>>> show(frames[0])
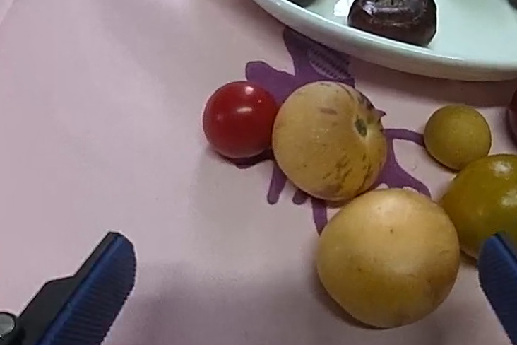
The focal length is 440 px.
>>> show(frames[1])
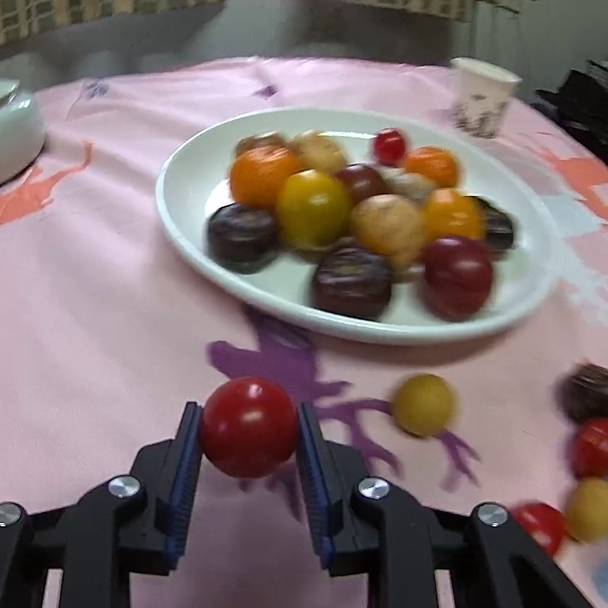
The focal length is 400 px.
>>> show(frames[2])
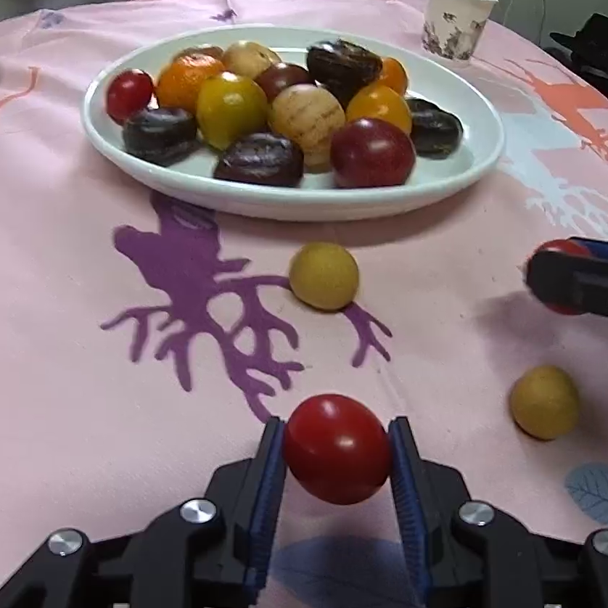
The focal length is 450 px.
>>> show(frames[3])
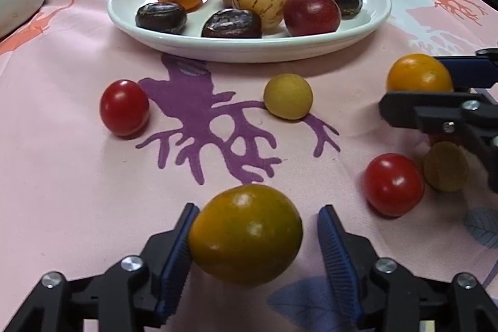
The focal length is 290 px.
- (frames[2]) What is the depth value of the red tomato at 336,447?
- Close to 10.3 centimetres.
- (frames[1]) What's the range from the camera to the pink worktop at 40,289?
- The depth is 20.8 centimetres.
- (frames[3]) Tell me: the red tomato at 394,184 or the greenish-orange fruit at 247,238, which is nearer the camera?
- The greenish-orange fruit, I think.
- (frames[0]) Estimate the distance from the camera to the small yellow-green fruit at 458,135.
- I'd say 15.9 centimetres.
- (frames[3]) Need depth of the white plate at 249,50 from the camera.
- The white plate at 249,50 sits about 15.5 centimetres away.
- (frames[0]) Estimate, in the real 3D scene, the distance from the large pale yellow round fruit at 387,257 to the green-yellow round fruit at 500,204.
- approx 4.2 centimetres
